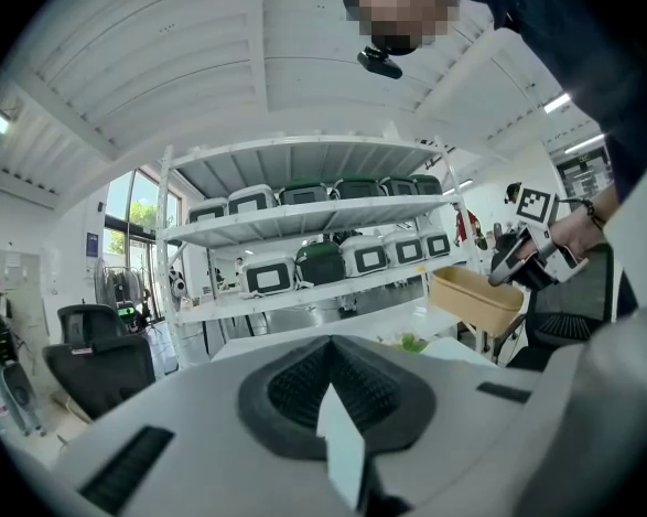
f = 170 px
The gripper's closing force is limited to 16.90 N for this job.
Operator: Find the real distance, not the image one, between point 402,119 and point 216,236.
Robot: ~2327 mm
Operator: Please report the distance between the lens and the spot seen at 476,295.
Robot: ~181 mm
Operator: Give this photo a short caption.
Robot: Gripper view of a white storage rack in a bright workspace
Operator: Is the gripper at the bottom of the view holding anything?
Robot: No, the gripper does not appear to be holding an object.
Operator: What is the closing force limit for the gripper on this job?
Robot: The closing force limit is 16.90 N.
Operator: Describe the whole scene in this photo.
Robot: A bright white room with a corrugated ceiling holds a white metal rack with rows of white and dark green cases on its shelves. A person leans in at the right, with a handheld device bearing a black and white square marker near a tan bin. Dark office chairs stand on both sides, and there is a large window on the left.
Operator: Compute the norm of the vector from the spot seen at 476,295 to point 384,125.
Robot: ~2203 mm
